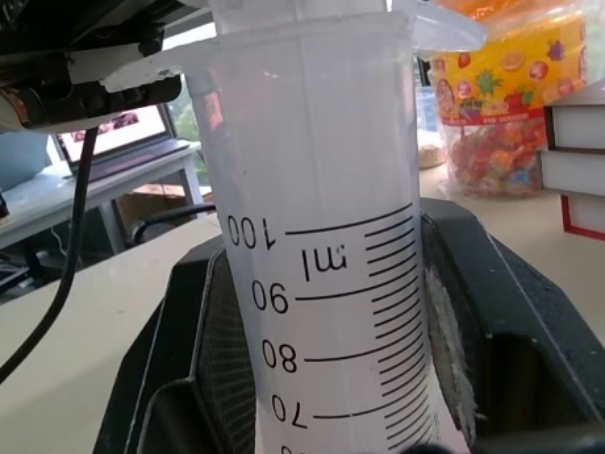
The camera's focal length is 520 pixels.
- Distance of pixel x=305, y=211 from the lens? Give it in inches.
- It's about 2.8 inches away.
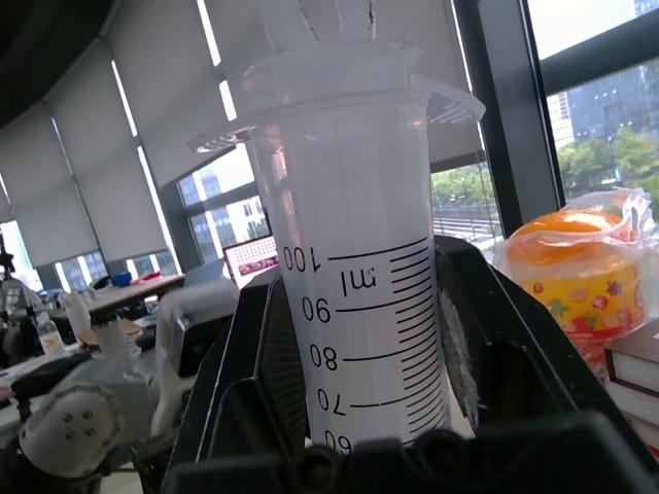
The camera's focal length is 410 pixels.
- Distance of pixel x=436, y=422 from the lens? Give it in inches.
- It's about 3.5 inches away.
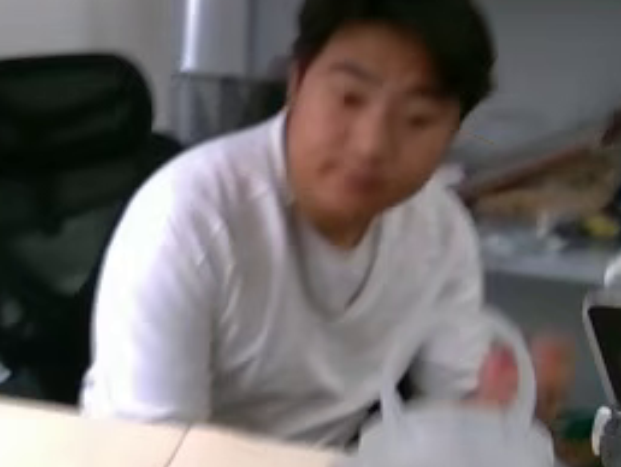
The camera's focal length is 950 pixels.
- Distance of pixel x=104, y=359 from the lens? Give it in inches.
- It's about 35.7 inches away.
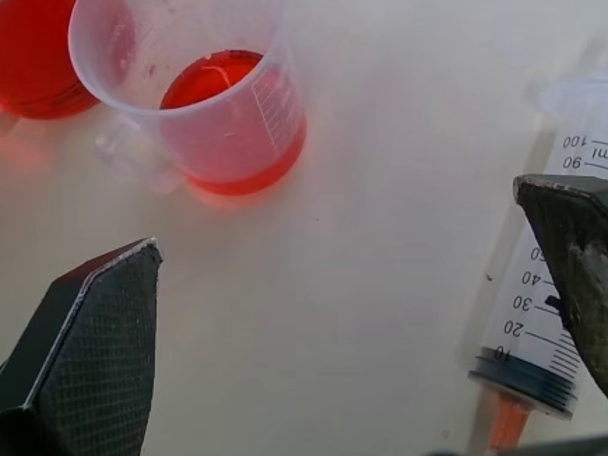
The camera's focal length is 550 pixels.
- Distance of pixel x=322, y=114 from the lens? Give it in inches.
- It's about 9.8 inches away.
